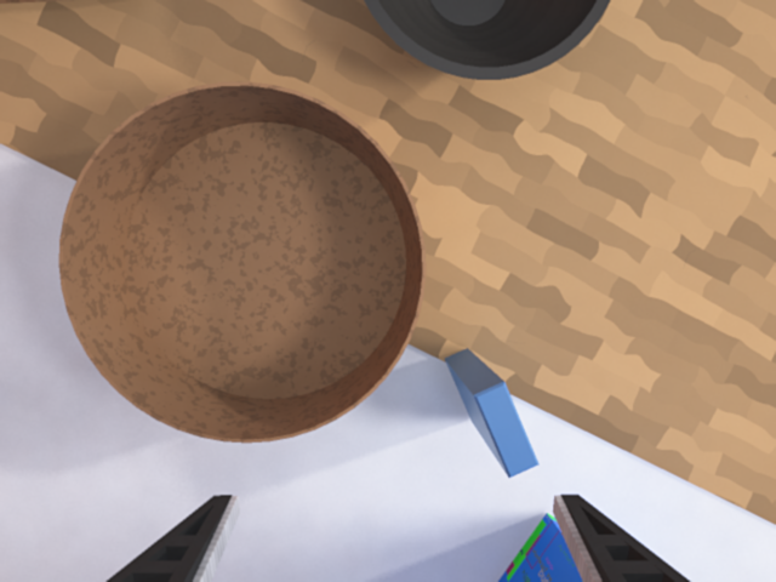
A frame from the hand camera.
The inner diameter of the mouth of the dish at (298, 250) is 12 centimetres.
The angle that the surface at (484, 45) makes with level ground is 44 degrees.
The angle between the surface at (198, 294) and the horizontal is 0 degrees.
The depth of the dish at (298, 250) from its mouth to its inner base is 4 centimetres.
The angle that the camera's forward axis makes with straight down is 6 degrees.
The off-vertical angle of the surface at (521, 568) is 0 degrees.
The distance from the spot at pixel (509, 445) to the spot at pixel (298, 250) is 11 centimetres.
